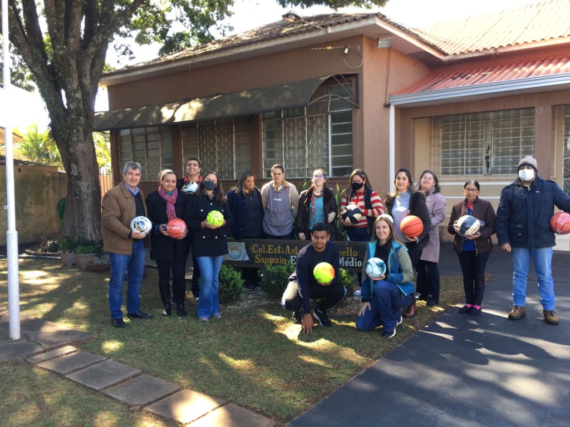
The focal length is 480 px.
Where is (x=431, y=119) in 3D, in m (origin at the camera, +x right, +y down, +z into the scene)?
(3.58, -2.30, 11.80)

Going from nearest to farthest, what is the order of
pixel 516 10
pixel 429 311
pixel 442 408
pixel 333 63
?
pixel 442 408 < pixel 429 311 < pixel 333 63 < pixel 516 10

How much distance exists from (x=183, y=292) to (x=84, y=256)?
4057mm

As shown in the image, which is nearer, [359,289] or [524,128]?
[359,289]

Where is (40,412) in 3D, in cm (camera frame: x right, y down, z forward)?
(-179, 146, 353)

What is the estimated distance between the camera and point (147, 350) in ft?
15.6

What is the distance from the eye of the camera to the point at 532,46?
1056 cm

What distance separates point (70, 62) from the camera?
946 centimetres

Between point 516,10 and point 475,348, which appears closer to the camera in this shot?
point 475,348

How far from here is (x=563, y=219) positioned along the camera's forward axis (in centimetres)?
506

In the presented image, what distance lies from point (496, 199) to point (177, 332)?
810 centimetres

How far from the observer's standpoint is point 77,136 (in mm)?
9734

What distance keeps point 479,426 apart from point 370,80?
7.92 m

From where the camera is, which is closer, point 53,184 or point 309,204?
point 309,204

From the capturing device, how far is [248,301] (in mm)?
6543

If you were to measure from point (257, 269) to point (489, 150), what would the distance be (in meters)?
7.02

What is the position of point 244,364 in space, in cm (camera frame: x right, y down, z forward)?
(-37, 137, 438)

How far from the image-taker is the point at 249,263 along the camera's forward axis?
22.0ft

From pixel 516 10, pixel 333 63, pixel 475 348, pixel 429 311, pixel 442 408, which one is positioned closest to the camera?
pixel 442 408

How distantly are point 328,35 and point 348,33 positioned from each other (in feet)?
1.29

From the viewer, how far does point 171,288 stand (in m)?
7.40

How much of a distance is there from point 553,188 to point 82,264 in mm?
7889

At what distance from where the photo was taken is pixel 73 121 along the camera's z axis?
9672mm
